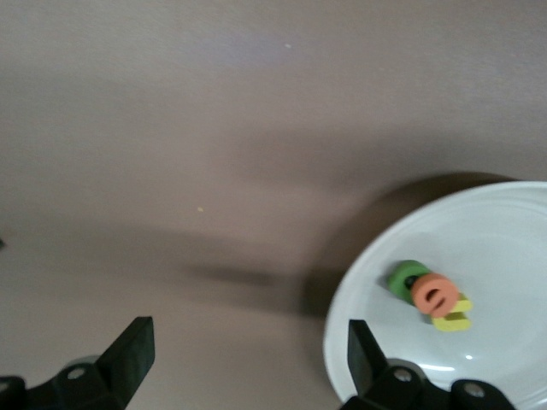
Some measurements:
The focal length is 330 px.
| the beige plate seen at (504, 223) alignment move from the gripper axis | 14.6cm right; 4.6cm up. |
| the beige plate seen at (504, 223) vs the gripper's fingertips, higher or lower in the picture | Higher. |
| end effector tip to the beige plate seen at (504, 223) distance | 15.7cm. |
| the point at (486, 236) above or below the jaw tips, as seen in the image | Above. |
